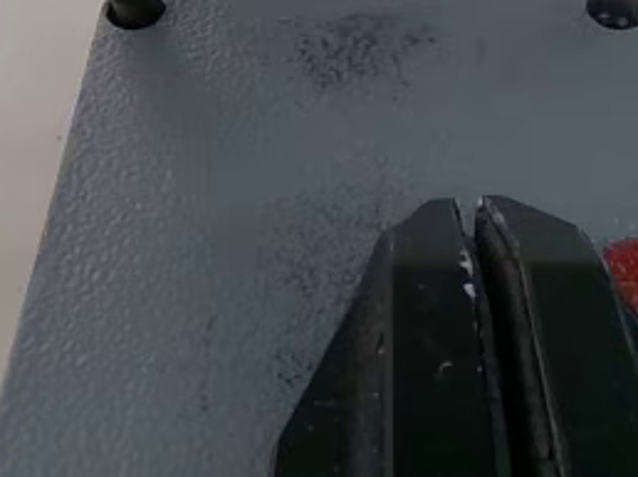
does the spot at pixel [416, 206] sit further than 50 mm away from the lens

yes

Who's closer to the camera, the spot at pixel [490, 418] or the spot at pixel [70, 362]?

the spot at pixel [490, 418]

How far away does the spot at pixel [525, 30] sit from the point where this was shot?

120 mm

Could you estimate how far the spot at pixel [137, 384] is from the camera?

99 mm

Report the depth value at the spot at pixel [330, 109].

115 mm

